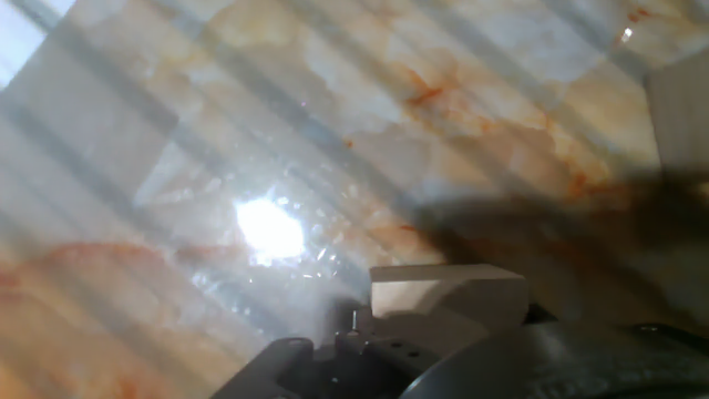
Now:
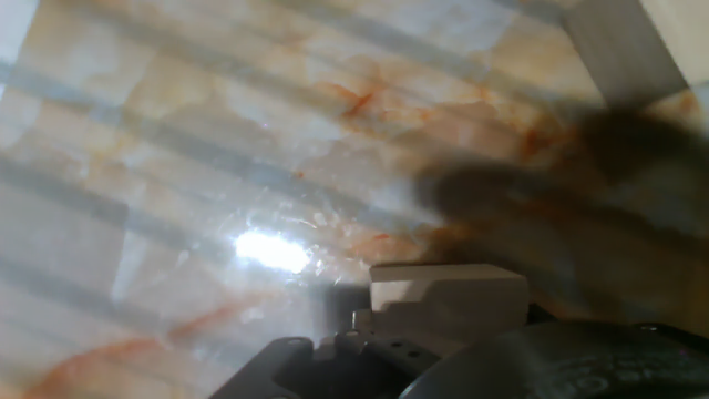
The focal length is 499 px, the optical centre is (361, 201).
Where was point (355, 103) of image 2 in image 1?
[423, 93]
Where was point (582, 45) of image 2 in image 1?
[657, 109]
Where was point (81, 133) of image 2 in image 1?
[157, 36]
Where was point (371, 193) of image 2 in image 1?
[411, 183]
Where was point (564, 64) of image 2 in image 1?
[633, 122]
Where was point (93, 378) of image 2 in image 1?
[91, 269]
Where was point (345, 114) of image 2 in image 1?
[410, 100]
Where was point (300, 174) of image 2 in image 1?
[349, 143]
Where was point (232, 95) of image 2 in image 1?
[310, 47]
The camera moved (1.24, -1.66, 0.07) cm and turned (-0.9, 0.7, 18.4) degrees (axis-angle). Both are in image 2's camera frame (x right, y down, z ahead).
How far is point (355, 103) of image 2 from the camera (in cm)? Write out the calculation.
In image 1: (423, 93)
Lens distortion: small
With the camera's turn undone = (423, 93) rotated by (0.9, -0.7, -18.4) degrees = (379, 72)
Parallax in y = 72 - 103 = -31 px
Pixels from centre = 72 - 201 = -129 px
Depth = (focal length · move down - pixels from centre · move ahead) / parallax = (499 · (-1.66) - (-129) · 0.07) / (-31) = (-828.34 - (-9.03)) / (-31) = -819.31 / (-31) = 26.4 cm
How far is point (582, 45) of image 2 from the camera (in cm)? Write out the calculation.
In image 1: (657, 109)
Lens distortion: small
With the camera's turn undone = (657, 109) rotated by (0.9, -0.7, -18.4) degrees = (605, 14)
Parallax in y = 14 - 45 = -31 px
Pixels from centre = 14 - 201 = -187 px
Depth = (focal length · move down - pixels from centre · move ahead) / parallax = (499 · (-1.66) - (-187) · 0.07) / (-31) = (-828.34 - (-13.09)) / (-31) = -815.25 / (-31) = 26.3 cm
